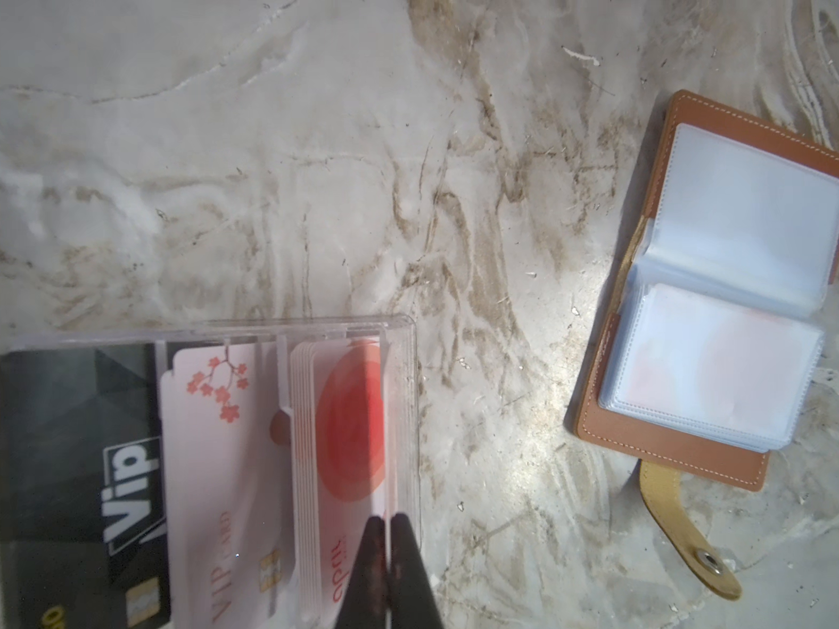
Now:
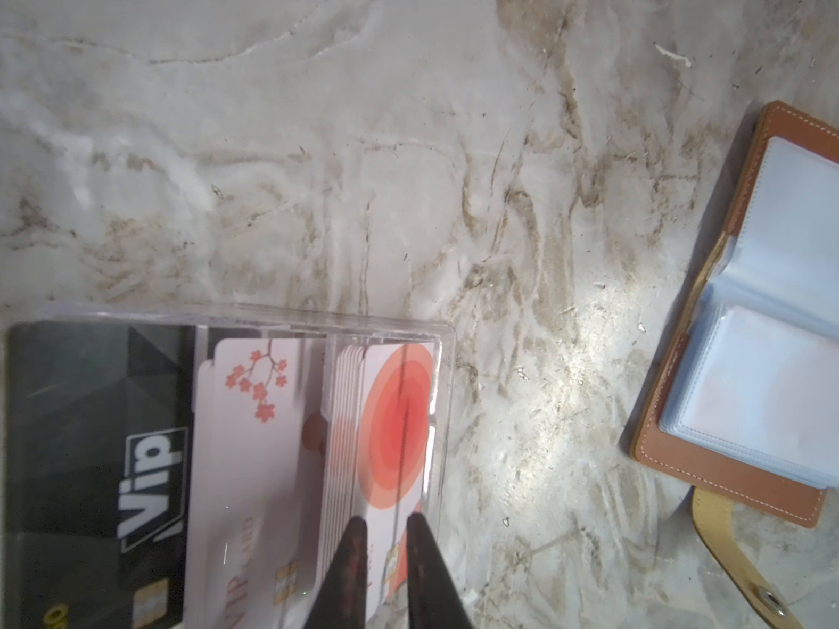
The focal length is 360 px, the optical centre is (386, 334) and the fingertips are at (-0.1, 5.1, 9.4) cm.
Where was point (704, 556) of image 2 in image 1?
[657, 527]
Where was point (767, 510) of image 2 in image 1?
[713, 477]
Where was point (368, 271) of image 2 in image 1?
[309, 278]
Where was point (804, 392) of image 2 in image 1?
[732, 361]
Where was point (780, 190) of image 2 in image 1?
[692, 173]
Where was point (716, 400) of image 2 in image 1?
[649, 374]
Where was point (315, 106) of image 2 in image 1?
[248, 129]
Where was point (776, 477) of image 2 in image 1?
[718, 444]
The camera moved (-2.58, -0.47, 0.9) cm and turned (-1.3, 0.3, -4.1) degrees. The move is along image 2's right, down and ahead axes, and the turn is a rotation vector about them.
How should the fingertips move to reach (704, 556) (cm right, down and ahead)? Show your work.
Match in image 1: (657, 527)
Lens distortion: small
With the camera's turn undone = (657, 527) rotated by (1.3, -0.3, 4.1) degrees = (637, 534)
Shift in x = 637 - 704 = -67 px
Pixels from centre = 637 - 386 = 251 px
Depth = (focal length × move right - pixels from centre × move ahead) / shift = (360 × (-2.58) - 251 × 0.9) / (-67) = (-928.8 - 225.9) / (-67) = -1154.7 / (-67) = 17.2 cm
Right of the camera ≈ 15.2 cm
Down from the camera ≈ 9.9 cm
Offset = (right, down, depth) - fingertips = (15.2, 9.9, 17.2) - (-0.1, 5.1, 9.4) = (15.3, 4.8, 7.8) cm
Between the fingers? no
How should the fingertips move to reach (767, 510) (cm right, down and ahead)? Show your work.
Match in image 1: (713, 477)
Lens distortion: small
With the camera's turn undone = (713, 477) rotated by (1.3, -0.3, 4.1) degrees = (696, 490)
Shift in x = 696 - 767 = -71 px
Pixels from centre = 696 - 386 = 310 px
Depth = (focal length × move right - pixels from centre × move ahead) / shift = (360 × (-2.58) - 310 × 0.9) / (-71) = (-928.8 - 279) / (-71) = -1207.8 / (-71) = 17.0 cm
Right of the camera ≈ 18.0 cm
Down from the camera ≈ 7.7 cm
Offset = (right, down, depth) - fingertips = (18.0, 7.7, 17.0) - (-0.1, 5.1, 9.4) = (18.1, 2.6, 7.6) cm
Between the fingers? no
